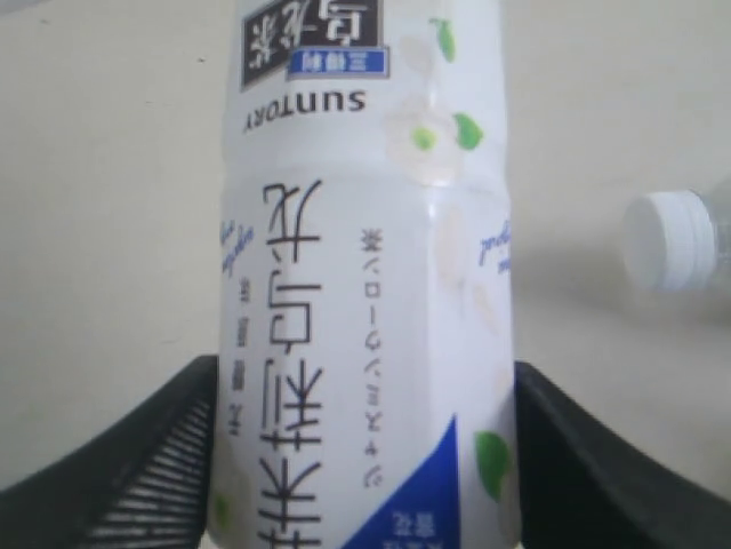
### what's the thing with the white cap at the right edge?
a bottle, partly out of view

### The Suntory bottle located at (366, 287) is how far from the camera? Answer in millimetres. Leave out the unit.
96

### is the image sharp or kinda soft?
a bit soft and blurry

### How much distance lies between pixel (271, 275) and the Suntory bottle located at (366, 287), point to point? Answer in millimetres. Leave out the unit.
17

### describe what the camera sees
A white Suntory oolong tea bottle appears upside down between two dark gripper fingers, with part of another white-capped bottle off to the right on a pale surface.

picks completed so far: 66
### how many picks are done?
66 picks

